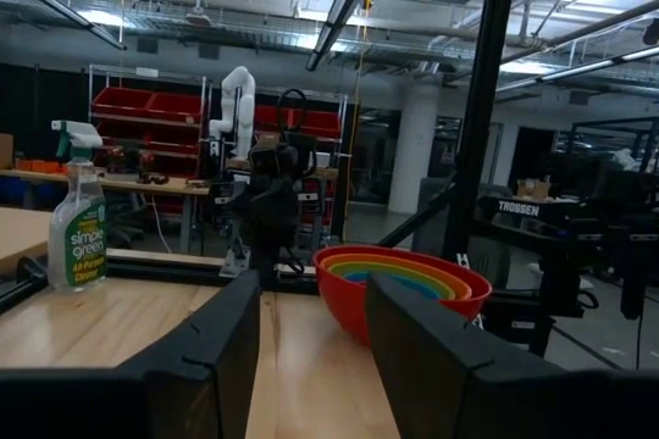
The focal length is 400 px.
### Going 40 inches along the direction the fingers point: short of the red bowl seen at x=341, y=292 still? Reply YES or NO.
NO

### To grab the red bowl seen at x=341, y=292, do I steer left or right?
Right

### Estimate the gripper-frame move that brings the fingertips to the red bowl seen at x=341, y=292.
2.5 inches right, 8.3 inches down, 14.5 inches forward

